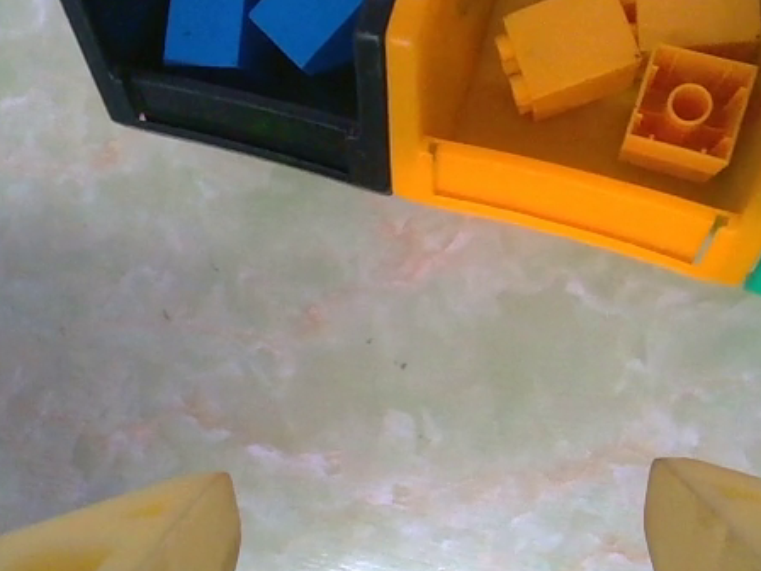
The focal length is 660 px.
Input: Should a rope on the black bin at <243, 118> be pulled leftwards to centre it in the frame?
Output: No
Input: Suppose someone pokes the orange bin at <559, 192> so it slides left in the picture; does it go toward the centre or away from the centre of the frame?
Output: Toward the centre
